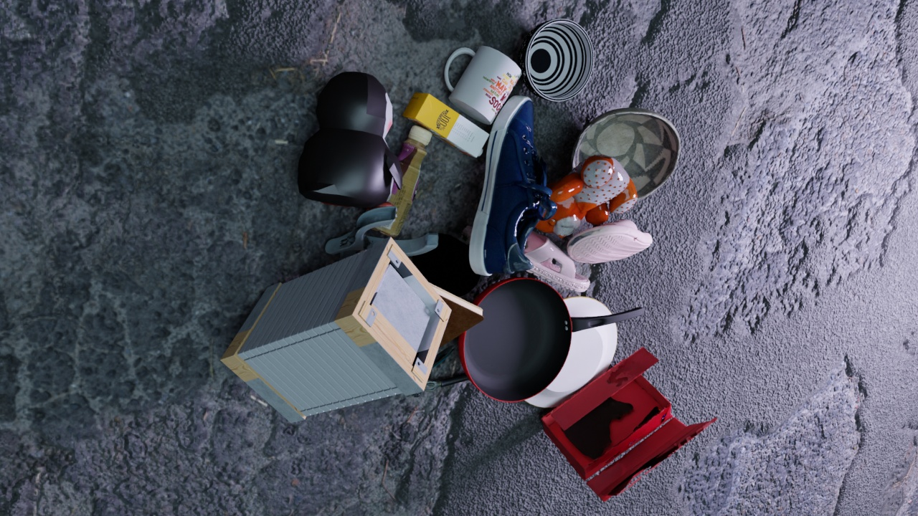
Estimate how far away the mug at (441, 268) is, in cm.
103.6
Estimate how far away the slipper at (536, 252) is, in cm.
108.7
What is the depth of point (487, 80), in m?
0.952
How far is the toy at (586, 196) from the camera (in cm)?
105.3
